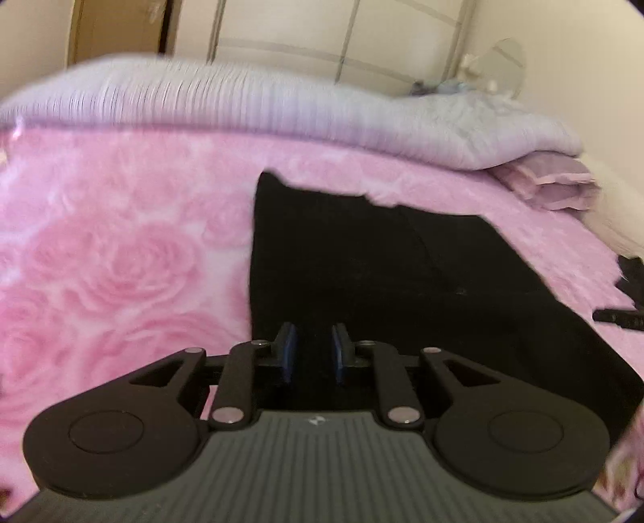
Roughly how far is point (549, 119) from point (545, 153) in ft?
0.587

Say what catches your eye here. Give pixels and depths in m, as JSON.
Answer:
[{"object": "black garment", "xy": [382, 261], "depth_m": 0.307}, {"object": "pink pillow", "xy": [551, 181], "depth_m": 0.713}, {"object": "grey-lilac ribbed duvet", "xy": [281, 109], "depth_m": 0.592}, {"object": "pink rose-patterned blanket", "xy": [121, 261], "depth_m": 0.234}]

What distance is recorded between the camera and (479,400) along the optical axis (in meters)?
0.060

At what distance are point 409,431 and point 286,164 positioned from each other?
50.0 centimetres

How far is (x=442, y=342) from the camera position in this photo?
214 mm

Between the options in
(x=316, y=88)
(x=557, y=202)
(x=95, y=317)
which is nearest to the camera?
(x=95, y=317)

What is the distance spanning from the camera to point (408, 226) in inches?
15.56

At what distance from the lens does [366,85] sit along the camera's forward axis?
190.3 cm

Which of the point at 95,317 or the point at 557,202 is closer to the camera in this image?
the point at 95,317

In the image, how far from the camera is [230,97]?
56.3 centimetres

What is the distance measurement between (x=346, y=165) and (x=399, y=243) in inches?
11.04

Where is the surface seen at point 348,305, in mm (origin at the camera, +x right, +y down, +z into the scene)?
(25, 38, 231)

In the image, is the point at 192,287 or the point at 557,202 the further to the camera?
the point at 557,202

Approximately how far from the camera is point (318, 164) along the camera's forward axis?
0.541 meters

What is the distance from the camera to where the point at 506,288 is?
31.5 centimetres

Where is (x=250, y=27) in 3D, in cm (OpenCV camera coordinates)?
(-43.3, -149.6, 150.6)

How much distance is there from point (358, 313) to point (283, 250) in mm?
99

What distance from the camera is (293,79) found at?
675mm
